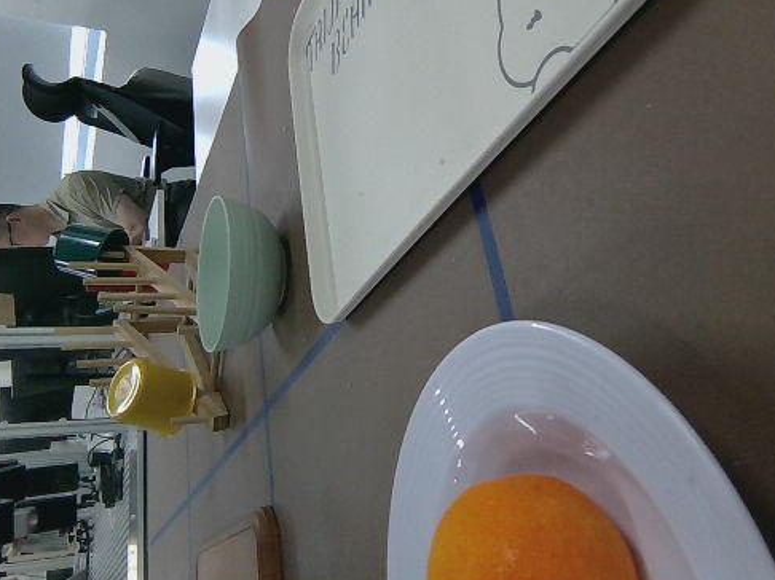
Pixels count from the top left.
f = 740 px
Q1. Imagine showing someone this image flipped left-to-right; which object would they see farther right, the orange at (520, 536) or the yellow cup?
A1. the yellow cup

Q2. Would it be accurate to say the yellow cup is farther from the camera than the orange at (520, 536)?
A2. yes

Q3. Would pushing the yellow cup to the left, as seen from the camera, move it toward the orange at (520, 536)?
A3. no

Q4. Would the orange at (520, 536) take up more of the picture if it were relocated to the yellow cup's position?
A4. no

